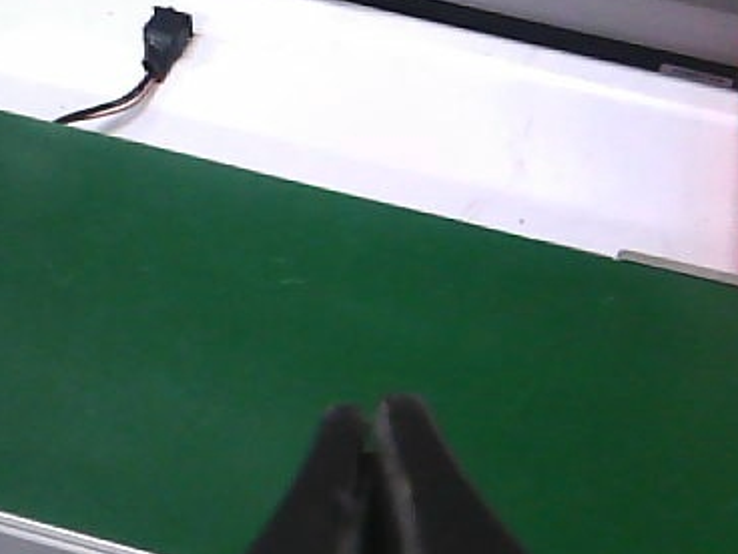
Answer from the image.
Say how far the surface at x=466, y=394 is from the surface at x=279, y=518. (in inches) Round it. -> 10 in
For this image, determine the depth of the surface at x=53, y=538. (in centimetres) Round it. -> 31 cm
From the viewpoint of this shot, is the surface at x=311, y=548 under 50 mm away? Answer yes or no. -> no
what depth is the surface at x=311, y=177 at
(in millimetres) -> 463 mm
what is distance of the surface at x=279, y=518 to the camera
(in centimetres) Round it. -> 9 cm
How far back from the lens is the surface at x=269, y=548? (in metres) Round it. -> 0.08 m
